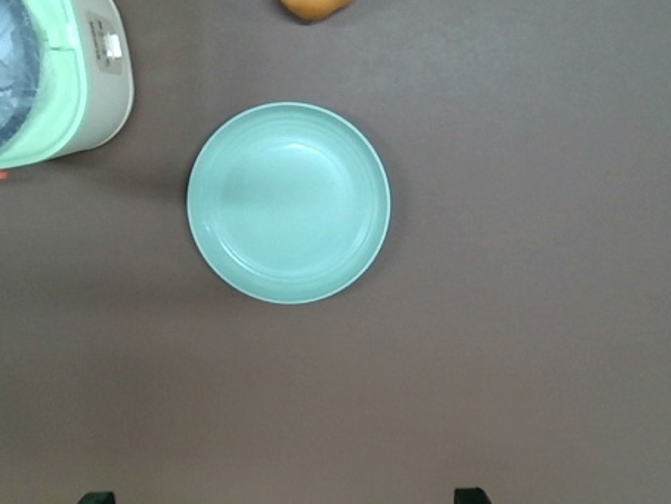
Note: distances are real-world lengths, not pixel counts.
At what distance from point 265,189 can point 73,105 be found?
0.21 meters

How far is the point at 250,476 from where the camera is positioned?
2.140 ft

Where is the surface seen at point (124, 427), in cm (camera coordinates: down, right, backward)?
(20.1, -24.1, -63.4)

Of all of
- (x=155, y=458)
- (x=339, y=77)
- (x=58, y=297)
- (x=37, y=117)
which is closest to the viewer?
(x=37, y=117)

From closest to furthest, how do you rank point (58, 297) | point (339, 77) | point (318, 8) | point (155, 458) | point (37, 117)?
point (37, 117)
point (318, 8)
point (339, 77)
point (58, 297)
point (155, 458)

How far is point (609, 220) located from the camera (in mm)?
590

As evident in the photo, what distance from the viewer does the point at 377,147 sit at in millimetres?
568

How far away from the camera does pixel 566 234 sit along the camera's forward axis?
593mm

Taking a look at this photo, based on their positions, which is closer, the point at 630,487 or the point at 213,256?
the point at 213,256

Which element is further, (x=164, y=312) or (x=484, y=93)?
(x=164, y=312)

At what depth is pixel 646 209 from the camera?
0.59 metres

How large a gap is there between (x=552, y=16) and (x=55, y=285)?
56.1 cm

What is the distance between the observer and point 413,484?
0.66m

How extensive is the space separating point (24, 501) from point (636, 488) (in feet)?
2.42

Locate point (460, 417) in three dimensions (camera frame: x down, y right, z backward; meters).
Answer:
(0.189, 0.142, -0.640)

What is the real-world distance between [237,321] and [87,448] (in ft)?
0.79

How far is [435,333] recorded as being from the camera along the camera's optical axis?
2.018 ft

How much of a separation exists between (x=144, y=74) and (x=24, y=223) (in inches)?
7.78

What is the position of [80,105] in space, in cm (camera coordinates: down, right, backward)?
(-10.3, -17.9, -40.2)

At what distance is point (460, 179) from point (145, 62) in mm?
324

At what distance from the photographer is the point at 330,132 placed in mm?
552

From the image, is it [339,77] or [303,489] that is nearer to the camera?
[339,77]

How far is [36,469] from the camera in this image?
64.4 cm
